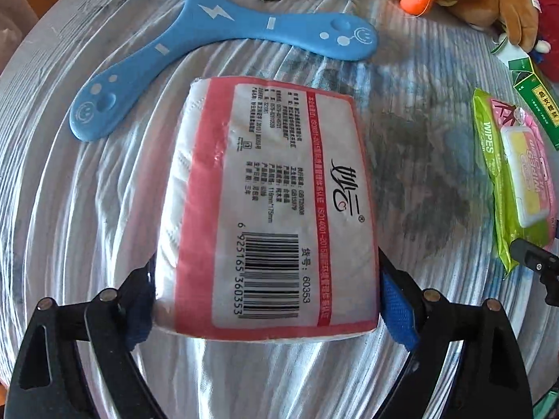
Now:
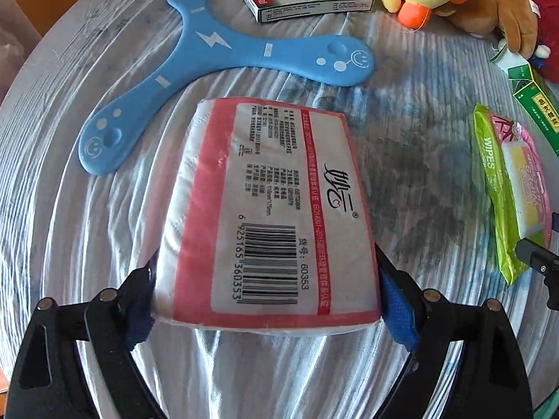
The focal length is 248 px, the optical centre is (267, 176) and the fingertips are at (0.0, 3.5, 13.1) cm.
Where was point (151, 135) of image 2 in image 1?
[147, 102]
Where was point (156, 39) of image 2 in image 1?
[157, 13]
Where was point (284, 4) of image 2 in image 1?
out of view
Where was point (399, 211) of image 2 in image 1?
[404, 186]
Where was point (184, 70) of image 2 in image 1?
[185, 38]
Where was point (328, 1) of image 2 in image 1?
out of view
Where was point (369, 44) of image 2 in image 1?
[372, 23]
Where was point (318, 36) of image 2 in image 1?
[321, 13]
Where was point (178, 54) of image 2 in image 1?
[180, 24]
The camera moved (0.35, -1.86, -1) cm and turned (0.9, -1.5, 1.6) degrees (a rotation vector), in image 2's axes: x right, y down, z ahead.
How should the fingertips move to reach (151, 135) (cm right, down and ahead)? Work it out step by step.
Same point in image 1: (147, 102)
Lens distortion: too large to triangulate
Depth ~ 17.5 cm
Right of the camera ~ -8.9 cm
Down from the camera ~ -3.2 cm
From the fingertips = (right, down, depth) - fingertips = (-8.9, -3.2, 17.5) - (0.0, 3.5, 13.1) = (-8.9, -6.7, 4.4) cm
Would the fingertips close on that exact spot? no
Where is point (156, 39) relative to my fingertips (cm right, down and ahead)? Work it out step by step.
Same point in image 1: (157, 13)
Lens distortion: too large to triangulate
Depth ~ 21.1 cm
Right of the camera ~ -11.6 cm
Down from the camera ~ -14.3 cm
From the fingertips = (right, down, depth) - fingertips = (-11.6, -14.3, 21.1) - (0.0, 3.5, 13.1) = (-11.6, -17.8, 8.0) cm
Would the fingertips close on that exact spot? no
